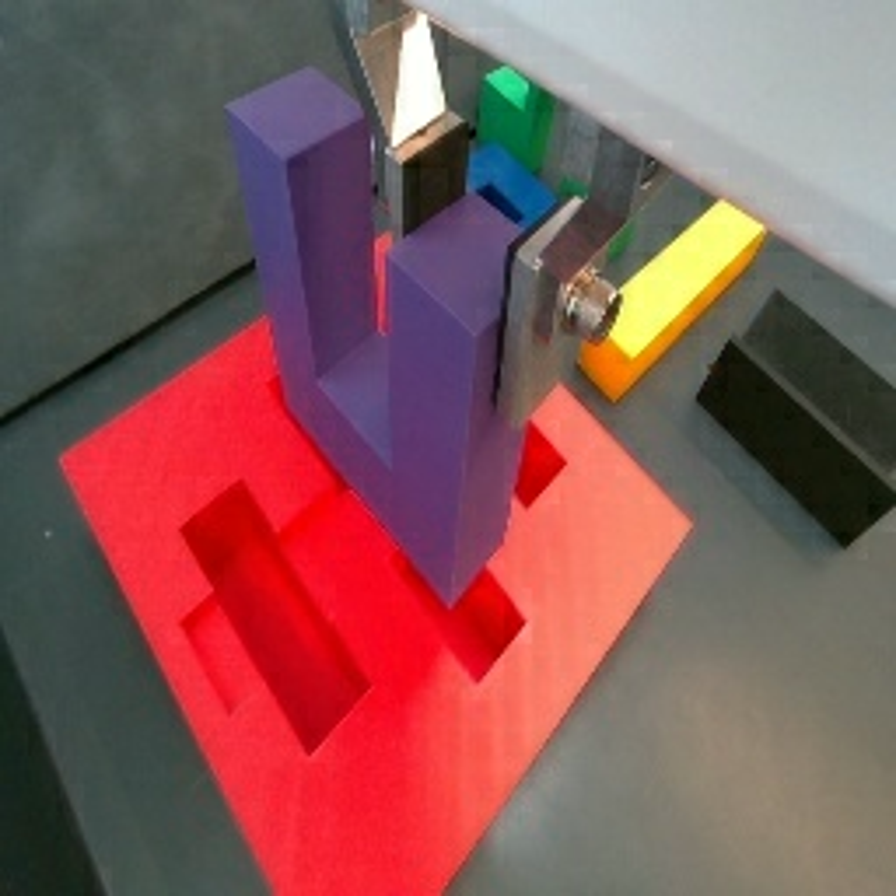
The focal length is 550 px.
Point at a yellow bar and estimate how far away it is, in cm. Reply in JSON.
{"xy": [691, 271], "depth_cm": 40.2}
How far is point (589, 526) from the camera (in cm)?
28.0
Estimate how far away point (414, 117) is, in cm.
13.1
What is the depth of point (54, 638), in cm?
28.3
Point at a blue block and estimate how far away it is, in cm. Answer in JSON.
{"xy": [495, 176], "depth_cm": 44.1}
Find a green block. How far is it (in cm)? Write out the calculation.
Location: (516, 113)
Edges: (482, 97), (549, 135)
Size in the image = √((549 - 482)² + (135 - 97)²) = 77 px
Actual size ≈ 6.7 cm
Depth = focal length · actual size / size in the image = 550 · 6.7 / 77 = 47.9 cm
